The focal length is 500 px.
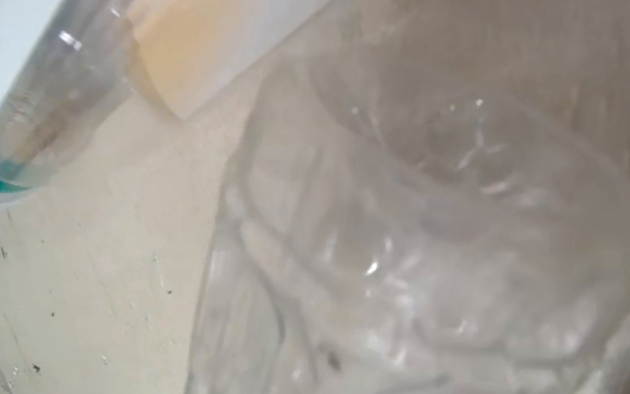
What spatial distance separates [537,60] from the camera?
93 millimetres

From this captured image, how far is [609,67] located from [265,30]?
8.1cm

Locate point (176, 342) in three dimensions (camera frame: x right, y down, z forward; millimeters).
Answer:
(-53, 53, 195)

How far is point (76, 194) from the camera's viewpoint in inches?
8.43

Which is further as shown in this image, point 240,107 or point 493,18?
point 240,107

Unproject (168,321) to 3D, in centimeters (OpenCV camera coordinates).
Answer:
(-5.6, 4.5, 19.5)

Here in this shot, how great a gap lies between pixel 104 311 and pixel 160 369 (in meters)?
0.038

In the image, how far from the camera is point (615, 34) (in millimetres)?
84

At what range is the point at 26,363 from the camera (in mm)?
300

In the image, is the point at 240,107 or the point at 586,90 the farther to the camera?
the point at 240,107

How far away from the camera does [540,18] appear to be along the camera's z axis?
9.1cm

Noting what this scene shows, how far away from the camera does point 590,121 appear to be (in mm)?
90

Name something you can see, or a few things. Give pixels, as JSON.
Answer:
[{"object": "clear unlabelled bottle", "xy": [388, 301]}]

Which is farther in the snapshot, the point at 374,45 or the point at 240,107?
the point at 240,107

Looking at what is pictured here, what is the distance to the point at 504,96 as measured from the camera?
0.099 m

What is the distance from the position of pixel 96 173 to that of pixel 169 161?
4.7 centimetres

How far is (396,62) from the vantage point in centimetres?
11.1
